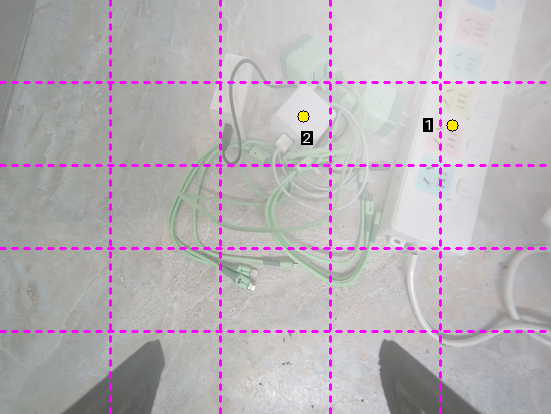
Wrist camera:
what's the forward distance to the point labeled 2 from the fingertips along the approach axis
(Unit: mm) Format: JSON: {"answer_mm": 192}
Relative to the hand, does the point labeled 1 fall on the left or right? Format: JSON {"answer": "right"}
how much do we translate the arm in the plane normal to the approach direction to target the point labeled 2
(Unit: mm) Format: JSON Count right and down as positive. {"right_mm": 36, "down_mm": -70}
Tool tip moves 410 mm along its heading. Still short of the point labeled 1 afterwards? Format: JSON {"answer": false}
